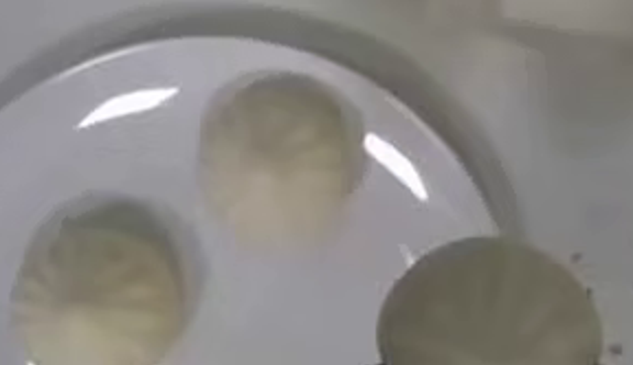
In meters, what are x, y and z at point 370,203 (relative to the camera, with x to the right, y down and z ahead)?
(0.030, 0.011, 0.400)

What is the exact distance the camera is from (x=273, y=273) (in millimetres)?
402

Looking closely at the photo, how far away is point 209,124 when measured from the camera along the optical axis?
39.5 cm

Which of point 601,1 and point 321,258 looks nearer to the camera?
point 601,1

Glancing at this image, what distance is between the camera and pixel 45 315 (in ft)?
1.153

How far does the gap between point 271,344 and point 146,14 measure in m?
0.187

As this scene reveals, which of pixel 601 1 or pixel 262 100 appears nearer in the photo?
pixel 601 1

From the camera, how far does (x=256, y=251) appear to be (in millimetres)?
402

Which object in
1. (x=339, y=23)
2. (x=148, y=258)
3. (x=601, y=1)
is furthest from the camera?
(x=339, y=23)

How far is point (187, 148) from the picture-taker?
15.74 inches

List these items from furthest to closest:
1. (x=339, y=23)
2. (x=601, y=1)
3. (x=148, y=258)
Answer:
(x=339, y=23) > (x=148, y=258) > (x=601, y=1)

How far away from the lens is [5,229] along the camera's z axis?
392 millimetres

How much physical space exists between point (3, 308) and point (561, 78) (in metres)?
0.322

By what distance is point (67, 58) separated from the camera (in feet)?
1.346

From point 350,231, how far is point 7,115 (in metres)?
0.174

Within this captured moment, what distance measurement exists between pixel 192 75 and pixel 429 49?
12.8 cm

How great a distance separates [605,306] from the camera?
40.4cm

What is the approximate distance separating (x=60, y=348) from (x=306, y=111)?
161 millimetres

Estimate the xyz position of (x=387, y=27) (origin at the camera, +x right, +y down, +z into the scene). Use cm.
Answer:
(4.1, -8.6, 41.1)

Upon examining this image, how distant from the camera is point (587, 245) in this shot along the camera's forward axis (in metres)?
0.406

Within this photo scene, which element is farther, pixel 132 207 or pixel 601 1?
pixel 132 207

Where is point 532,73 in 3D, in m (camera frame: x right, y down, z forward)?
(0.125, -0.063, 0.410)

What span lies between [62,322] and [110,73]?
121 mm
